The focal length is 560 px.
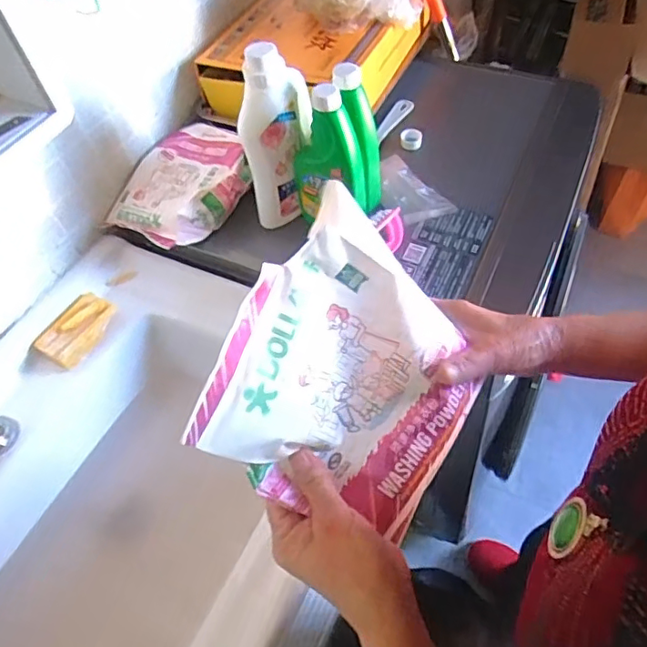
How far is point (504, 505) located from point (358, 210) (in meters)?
1.205

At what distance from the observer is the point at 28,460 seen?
0.724 m

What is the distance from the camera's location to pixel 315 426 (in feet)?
1.293

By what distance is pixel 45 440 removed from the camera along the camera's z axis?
0.739 metres

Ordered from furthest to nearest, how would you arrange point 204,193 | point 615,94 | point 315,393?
1. point 615,94
2. point 204,193
3. point 315,393

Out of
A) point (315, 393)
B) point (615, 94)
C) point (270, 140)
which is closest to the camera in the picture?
point (315, 393)

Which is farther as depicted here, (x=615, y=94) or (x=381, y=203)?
(x=615, y=94)

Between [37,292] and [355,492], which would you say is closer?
[355,492]

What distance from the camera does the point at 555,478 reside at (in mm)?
1362

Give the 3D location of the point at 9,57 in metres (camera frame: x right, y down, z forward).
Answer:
(-0.300, -0.256, 0.533)

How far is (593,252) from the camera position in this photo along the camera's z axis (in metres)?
1.856

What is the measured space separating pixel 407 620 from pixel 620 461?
6.43 inches

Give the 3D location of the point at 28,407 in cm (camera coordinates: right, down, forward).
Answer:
(-36.4, 10.0, 73.8)

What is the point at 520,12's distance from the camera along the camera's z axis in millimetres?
1867

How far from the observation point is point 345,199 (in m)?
0.372

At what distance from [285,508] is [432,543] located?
100.1cm

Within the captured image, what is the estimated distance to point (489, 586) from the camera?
3.947 feet

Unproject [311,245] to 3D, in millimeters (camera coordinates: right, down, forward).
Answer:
(-7, -52, 364)

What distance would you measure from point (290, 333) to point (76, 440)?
50.7 centimetres

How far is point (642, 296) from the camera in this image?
184.4 centimetres

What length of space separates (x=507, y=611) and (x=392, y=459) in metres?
0.970

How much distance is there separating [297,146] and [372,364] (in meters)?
0.398

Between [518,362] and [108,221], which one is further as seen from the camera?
[108,221]
